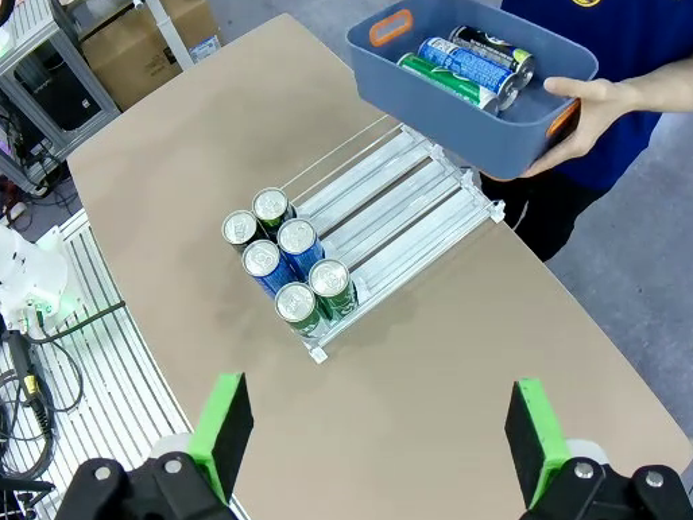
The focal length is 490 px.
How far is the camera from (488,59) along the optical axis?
0.550m

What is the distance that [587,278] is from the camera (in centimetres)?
162.0

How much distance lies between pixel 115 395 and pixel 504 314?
0.745 meters

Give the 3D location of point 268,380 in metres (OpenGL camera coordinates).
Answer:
(-0.119, -0.183, -0.717)

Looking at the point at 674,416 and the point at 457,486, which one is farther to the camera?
the point at 674,416

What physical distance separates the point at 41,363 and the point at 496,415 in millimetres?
934

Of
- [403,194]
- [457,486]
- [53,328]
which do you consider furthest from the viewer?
[53,328]

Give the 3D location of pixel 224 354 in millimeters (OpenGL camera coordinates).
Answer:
(-193, -149, -740)

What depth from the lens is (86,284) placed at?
97.0 cm

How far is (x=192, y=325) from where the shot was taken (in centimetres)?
76.4

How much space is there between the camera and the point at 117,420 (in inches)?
33.52

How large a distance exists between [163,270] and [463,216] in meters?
0.516

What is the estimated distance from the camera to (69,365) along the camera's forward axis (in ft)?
2.962

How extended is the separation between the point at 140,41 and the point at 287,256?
5.442 feet

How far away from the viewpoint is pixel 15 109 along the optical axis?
182.8 cm

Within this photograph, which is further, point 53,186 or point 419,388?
point 53,186

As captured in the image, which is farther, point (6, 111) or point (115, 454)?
point (6, 111)

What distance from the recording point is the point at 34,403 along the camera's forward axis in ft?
2.780

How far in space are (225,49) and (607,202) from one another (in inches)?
59.22

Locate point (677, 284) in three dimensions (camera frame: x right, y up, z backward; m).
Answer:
(1.266, -0.101, -1.558)

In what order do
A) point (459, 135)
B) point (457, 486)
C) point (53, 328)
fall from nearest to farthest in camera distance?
1. point (459, 135)
2. point (457, 486)
3. point (53, 328)

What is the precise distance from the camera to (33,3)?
1.461 metres

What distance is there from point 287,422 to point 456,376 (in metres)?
0.258
